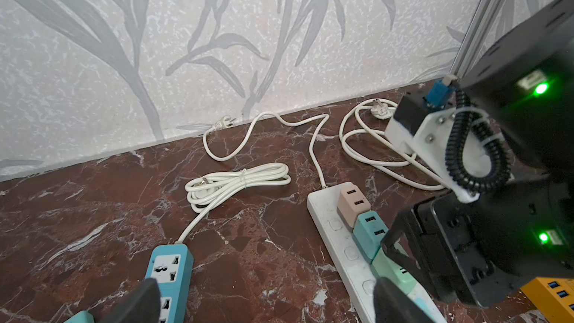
A stop to keep the blue power strip from being shoved away by the gripper should go on which side of the blue power strip, right or left, in the camera's view?
left
If a scanner read the photo column by column starting from the right, which would it reach first: the blue power strip or the beige plug?
the beige plug
